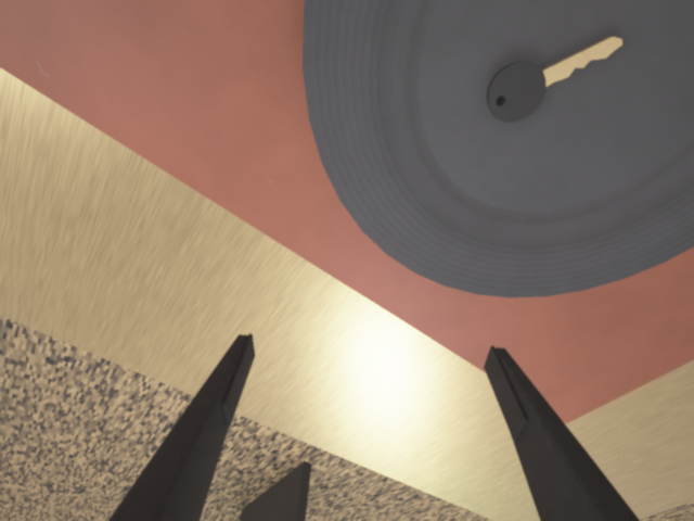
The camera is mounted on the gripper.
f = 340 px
The real-world distance between the key at (534, 80) and the plate at (493, 177) is approximately 4.2 centimetres.
Measured from the camera, the key at (534, 80) is 13.7 centimetres away.
The image puts the point at (578, 225) at a depth of 17.0 centimetres.
The camera sees the plate at (493, 177) at a depth of 16.2 centimetres.
The distance from the camera to the point at (335, 500) is 168.9 centimetres.
